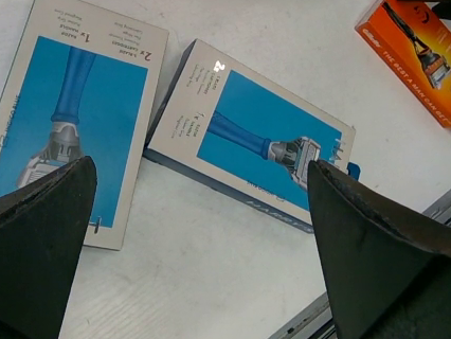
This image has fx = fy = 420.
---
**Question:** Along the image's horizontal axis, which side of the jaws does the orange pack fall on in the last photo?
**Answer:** right

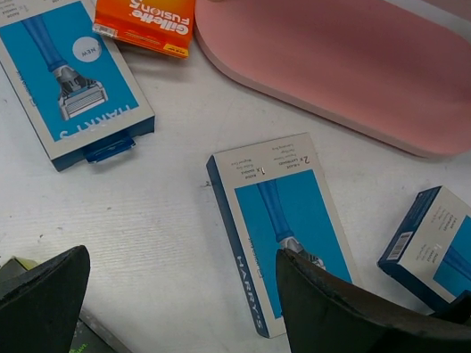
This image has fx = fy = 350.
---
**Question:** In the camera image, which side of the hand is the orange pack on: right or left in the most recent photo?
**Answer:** left

